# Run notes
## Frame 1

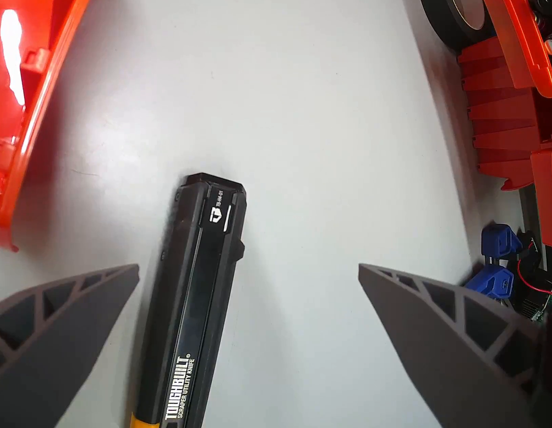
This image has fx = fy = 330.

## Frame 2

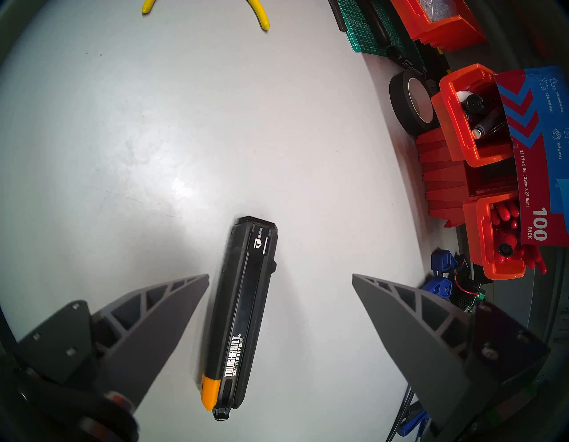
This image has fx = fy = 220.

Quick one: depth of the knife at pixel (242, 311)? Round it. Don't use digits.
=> sixteen centimetres
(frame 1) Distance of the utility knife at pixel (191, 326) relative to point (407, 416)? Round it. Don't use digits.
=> twenty-six centimetres
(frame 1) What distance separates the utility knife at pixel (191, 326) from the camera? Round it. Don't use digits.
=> seventeen centimetres
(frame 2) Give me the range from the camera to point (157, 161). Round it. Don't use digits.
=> sixteen centimetres
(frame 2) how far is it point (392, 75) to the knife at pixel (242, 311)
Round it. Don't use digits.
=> forty-one centimetres
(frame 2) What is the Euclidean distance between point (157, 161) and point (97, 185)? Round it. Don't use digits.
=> five centimetres
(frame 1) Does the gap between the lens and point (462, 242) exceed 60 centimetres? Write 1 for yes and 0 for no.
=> 0
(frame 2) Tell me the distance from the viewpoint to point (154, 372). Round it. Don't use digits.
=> six centimetres
